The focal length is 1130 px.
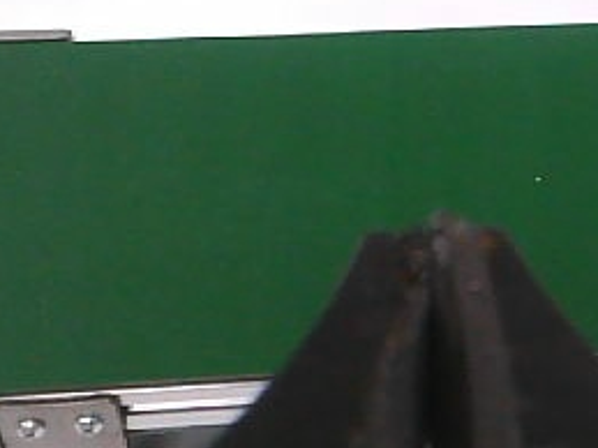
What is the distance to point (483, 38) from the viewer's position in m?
0.424

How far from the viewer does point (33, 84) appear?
1.371 feet

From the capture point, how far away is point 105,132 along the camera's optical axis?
0.401 metres

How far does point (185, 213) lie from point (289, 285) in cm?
4.5

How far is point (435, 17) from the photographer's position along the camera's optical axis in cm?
53.9

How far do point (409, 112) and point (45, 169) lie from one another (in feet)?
0.410

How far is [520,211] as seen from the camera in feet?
1.211

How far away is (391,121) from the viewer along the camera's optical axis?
0.399 metres

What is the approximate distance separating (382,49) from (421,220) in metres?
0.085

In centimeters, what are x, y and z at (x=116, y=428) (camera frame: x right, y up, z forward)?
(-5.1, -5.6, 34.3)

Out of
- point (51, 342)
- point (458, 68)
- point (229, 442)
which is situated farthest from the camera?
point (458, 68)

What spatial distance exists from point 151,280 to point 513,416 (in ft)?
0.938

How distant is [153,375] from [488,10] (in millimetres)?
282

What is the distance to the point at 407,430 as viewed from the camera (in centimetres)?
8.4

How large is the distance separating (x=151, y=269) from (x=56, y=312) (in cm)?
3.0

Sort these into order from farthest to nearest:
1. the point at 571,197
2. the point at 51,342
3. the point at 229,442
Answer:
the point at 571,197, the point at 51,342, the point at 229,442

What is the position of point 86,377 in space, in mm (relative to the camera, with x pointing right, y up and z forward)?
(-59, -42, 338)

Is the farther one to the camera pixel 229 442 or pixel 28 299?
pixel 28 299

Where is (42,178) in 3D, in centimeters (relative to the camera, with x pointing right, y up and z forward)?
(-8.4, 1.6, 38.9)

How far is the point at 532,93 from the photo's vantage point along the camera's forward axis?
0.404 meters

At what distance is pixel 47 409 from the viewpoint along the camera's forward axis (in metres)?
0.337

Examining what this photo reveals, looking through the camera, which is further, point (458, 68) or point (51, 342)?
point (458, 68)

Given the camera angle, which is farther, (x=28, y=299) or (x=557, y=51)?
(x=557, y=51)
